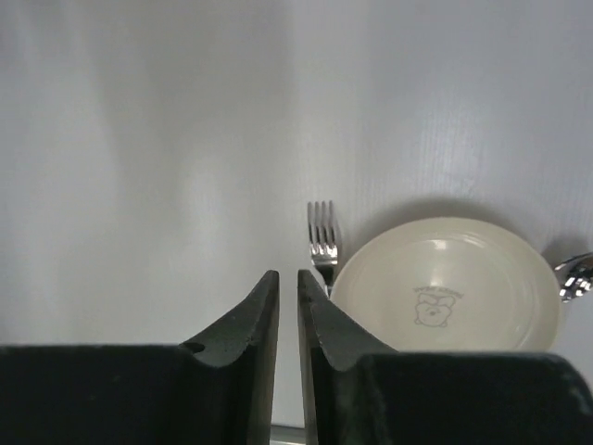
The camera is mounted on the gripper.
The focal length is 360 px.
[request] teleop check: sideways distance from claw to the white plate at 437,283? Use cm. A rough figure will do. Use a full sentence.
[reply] The off-center distance of the white plate at 437,283 from the gripper centerline is 14 centimetres right.
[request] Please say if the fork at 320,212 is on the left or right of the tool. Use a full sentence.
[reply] In the photo, the fork at 320,212 is found to the right of the gripper.
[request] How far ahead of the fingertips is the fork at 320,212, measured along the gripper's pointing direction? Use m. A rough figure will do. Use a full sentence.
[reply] For the fingertips to be even with the fork at 320,212, the arm must advance 0.14 metres.
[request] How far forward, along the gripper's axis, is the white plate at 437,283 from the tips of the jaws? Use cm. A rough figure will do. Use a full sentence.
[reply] In the pointing direction, the distance still to close between the jaws and the white plate at 437,283 is 10 centimetres.
